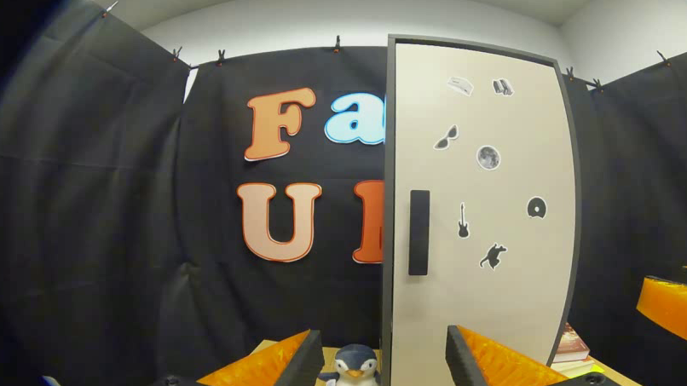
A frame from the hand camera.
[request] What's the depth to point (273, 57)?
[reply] ~1054 millimeters
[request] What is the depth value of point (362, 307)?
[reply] ~864 millimeters
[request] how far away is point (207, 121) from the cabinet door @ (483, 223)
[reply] ~1099 millimeters
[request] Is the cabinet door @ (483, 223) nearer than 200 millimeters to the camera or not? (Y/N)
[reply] N
